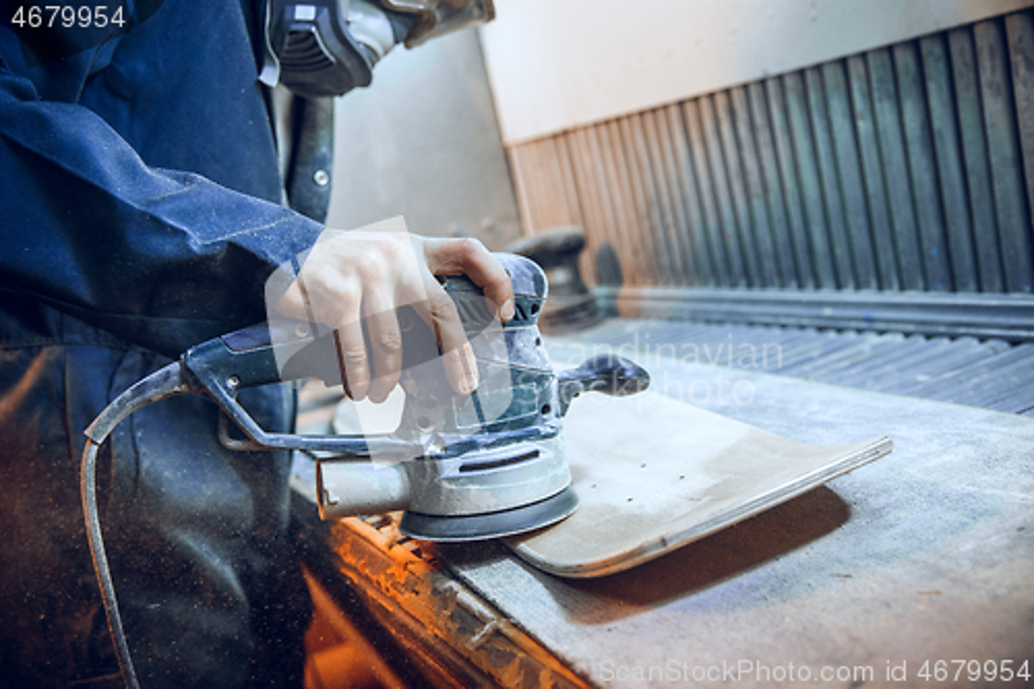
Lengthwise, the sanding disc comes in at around 6 inches.
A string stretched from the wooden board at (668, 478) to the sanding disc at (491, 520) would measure 6 inches.
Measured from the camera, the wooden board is 32 inches away.
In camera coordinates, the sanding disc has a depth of 30 inches.
